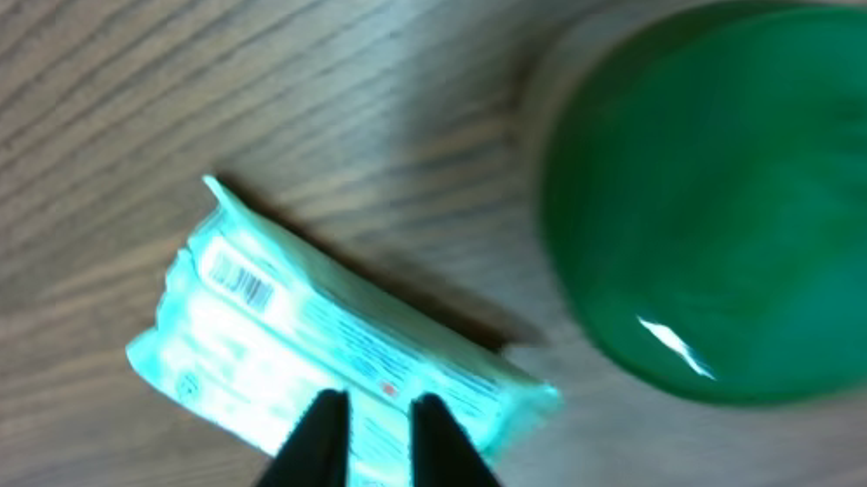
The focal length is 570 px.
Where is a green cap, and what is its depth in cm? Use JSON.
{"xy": [744, 183], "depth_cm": 8.2}
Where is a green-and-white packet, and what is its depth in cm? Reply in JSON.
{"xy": [279, 329], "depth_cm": 18.0}
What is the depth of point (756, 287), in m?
0.087
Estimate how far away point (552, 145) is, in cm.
10.1
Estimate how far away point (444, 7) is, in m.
0.158
